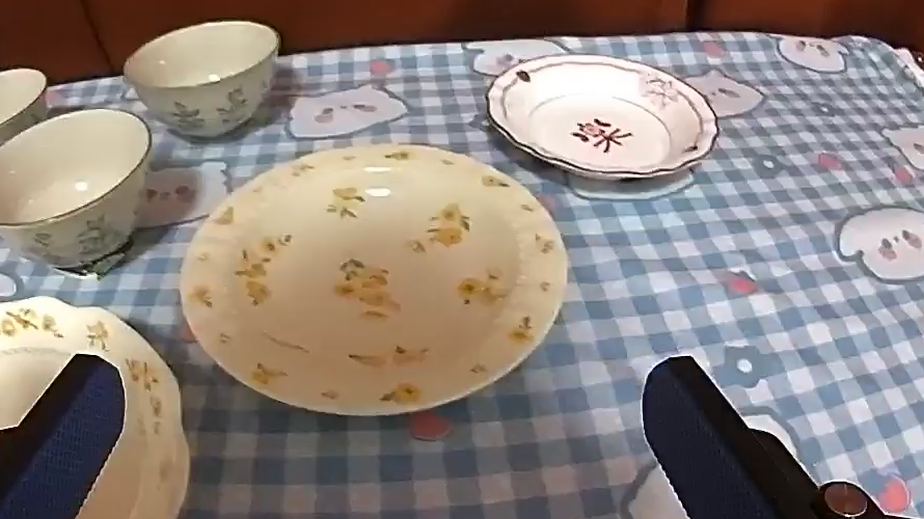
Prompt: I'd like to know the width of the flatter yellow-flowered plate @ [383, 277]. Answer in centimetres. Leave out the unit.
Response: 20.3

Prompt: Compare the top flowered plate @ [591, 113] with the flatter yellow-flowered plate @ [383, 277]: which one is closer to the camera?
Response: flatter yellow-flowered plate

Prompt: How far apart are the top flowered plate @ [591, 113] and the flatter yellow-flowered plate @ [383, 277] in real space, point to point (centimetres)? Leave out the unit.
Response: 24.0

